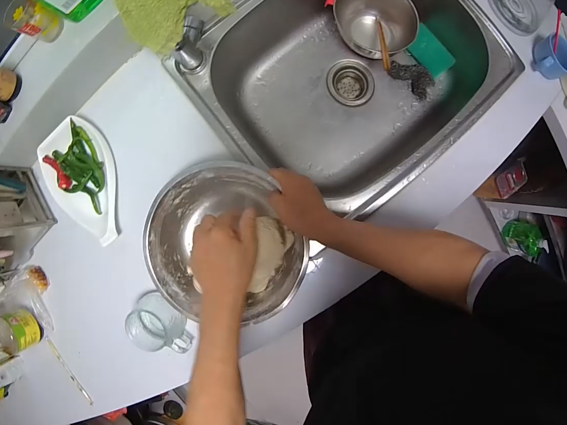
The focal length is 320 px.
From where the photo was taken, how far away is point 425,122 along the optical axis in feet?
2.220

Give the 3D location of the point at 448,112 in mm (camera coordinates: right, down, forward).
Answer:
(412, -232, 666)

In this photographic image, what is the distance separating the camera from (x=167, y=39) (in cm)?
36.6

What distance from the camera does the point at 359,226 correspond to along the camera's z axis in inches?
14.56

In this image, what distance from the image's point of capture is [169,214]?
0.489m

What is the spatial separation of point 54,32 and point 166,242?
451mm

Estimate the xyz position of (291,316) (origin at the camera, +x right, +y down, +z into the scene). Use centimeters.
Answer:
(1.7, 18.3, 53.6)

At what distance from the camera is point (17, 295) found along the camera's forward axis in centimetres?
53.4

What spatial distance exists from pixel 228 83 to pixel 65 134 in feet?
1.181

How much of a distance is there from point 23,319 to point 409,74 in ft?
3.461

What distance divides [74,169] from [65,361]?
0.482 meters

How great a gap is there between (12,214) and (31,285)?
0.210 metres

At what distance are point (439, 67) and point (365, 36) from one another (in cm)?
19.9

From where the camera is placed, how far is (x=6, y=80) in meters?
0.369

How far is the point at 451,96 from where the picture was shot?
656 mm

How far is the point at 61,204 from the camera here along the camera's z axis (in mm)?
530

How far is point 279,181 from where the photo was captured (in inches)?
16.65

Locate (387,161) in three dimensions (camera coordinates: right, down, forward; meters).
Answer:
(0.242, -0.112, 0.693)
